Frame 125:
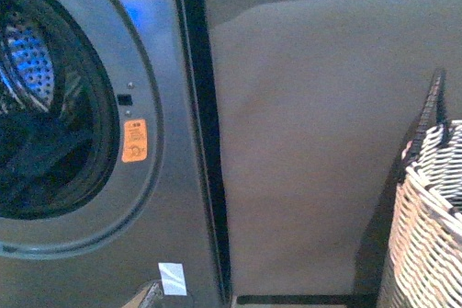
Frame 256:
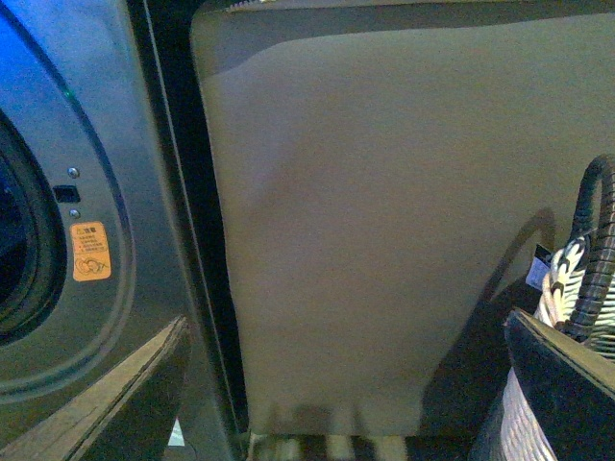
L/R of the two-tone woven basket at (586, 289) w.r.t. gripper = right
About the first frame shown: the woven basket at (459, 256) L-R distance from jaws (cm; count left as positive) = -13.4
